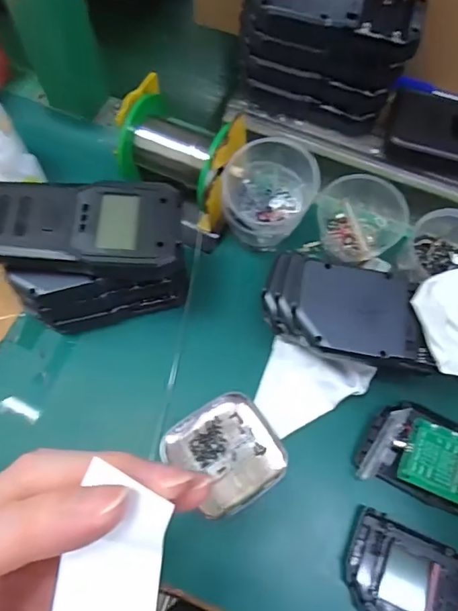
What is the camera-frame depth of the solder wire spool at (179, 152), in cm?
36.5
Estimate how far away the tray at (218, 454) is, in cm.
32.8
